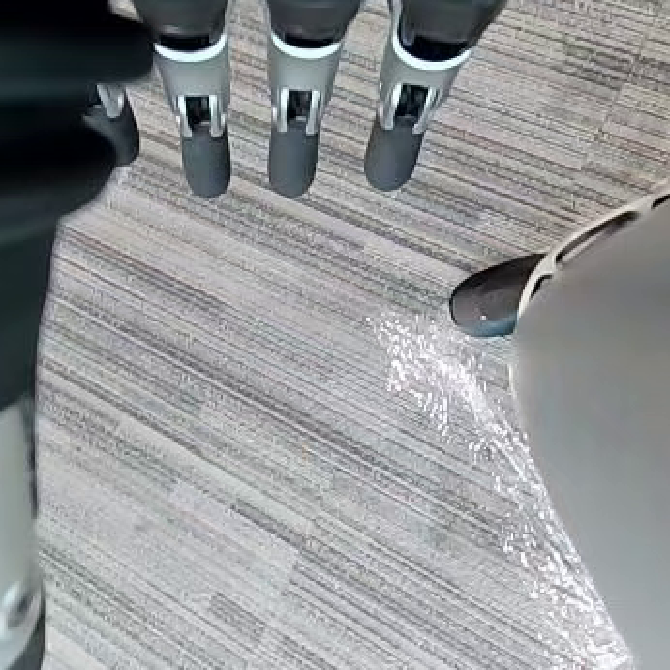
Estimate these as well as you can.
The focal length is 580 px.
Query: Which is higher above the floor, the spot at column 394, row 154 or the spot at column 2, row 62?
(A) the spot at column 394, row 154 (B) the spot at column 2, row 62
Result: (B)
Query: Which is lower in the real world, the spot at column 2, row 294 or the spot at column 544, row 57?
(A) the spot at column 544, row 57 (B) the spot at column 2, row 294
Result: (A)
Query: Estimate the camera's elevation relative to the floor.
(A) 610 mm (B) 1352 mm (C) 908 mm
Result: (A)
